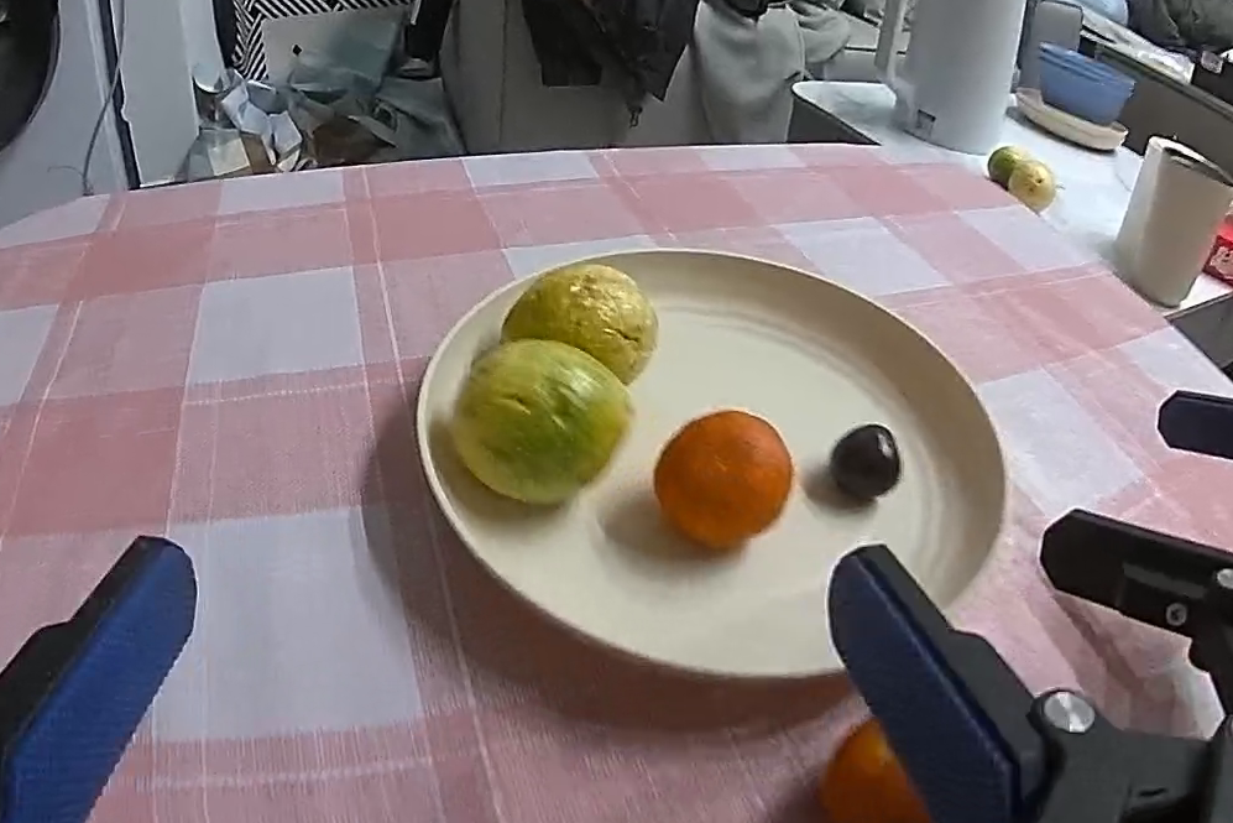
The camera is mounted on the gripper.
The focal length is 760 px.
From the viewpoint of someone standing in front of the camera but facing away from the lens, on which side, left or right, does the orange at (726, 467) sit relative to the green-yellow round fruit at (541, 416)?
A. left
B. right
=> B
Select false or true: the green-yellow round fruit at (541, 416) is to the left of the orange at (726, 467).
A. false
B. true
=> B
